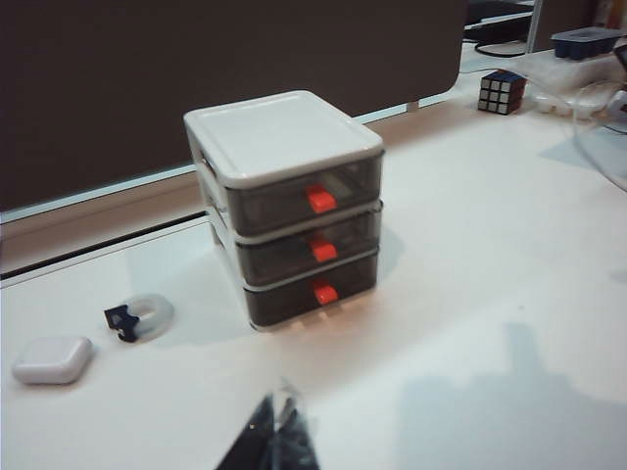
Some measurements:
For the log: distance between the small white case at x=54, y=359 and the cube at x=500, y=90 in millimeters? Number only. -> 785
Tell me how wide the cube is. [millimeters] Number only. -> 76
